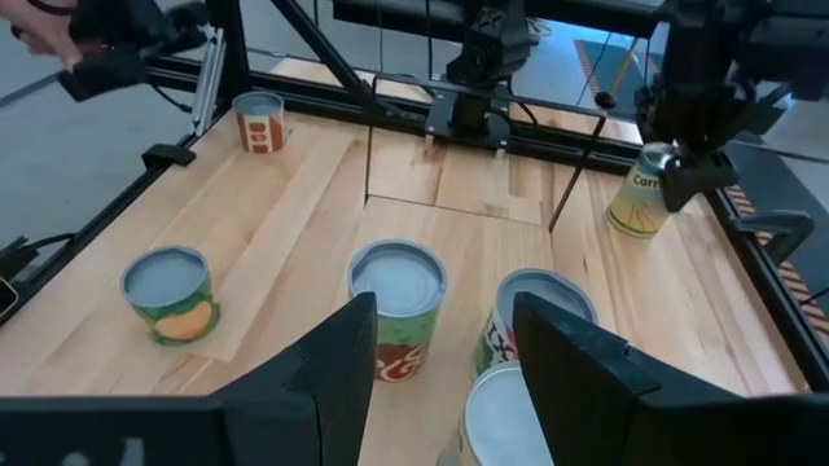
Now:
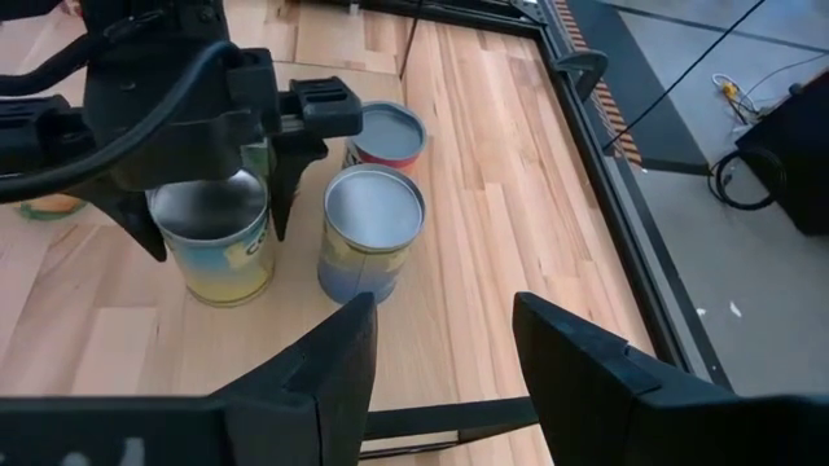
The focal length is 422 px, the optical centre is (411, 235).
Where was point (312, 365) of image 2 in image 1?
on the gripper
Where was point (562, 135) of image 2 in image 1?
[755, 312]
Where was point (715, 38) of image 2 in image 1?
out of view
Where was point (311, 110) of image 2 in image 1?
moved
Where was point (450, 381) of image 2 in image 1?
out of view
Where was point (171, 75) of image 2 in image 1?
moved
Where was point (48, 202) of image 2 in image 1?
[177, 328]
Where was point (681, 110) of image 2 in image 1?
out of view
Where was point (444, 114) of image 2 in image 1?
[597, 272]
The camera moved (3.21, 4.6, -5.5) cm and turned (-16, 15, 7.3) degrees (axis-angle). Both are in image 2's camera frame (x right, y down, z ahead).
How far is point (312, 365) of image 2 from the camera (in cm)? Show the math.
Same point in image 1: it moves with the camera, so can't triangulate
Estimated depth ≈ 6.7 cm
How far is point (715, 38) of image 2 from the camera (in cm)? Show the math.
Same point in image 1: out of view, so can't triangulate
Estimated depth ≈ 315.4 cm
